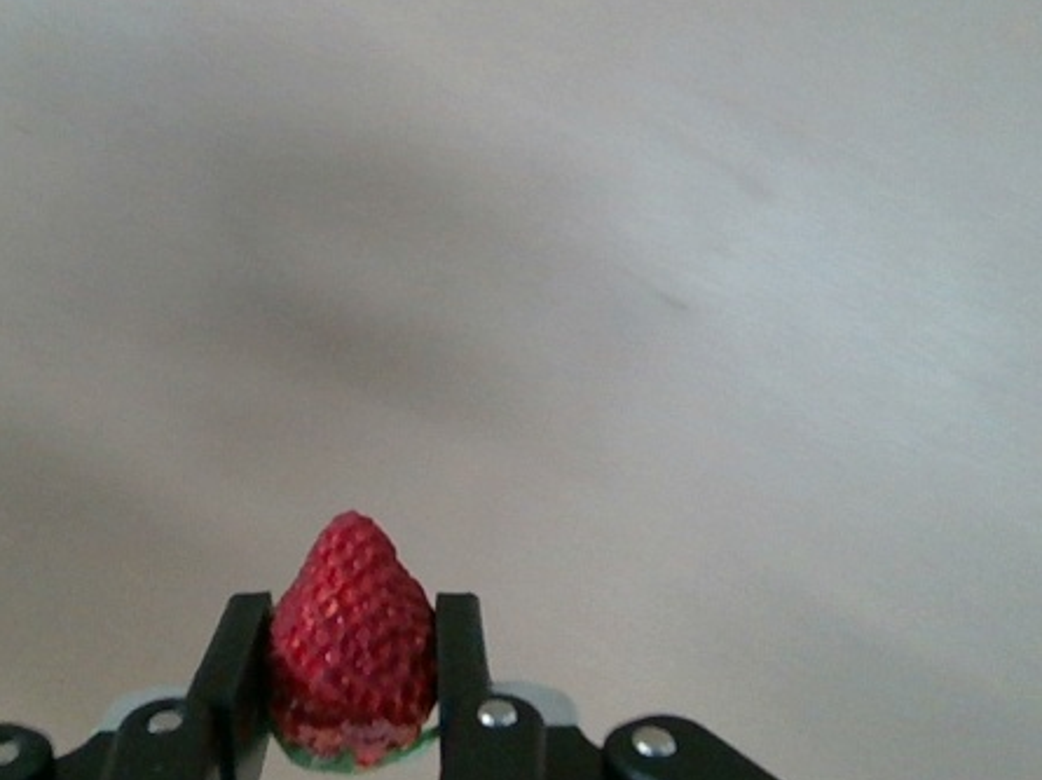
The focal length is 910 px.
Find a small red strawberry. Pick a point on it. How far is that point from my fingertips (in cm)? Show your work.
Where the fingertips would meet: pixel (353, 640), depth: about 16.4 cm
Small red strawberry: pixel (352, 664), depth: about 13.6 cm
Ahead = object depth - fingertip depth = 13.6 - 16.4 = -2.8 cm
Right of the fingertips: about 0.2 cm
Down from the fingertips: about -0.6 cm
Distance = sqrt(ahead^2 + right^2 + down^2) = sqrt((-2.8)^2 + 0.2^2 + (-0.6)^2) = 2.9 cm
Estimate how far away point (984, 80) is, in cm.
28.6
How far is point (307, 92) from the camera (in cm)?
31.8
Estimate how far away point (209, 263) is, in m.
0.330
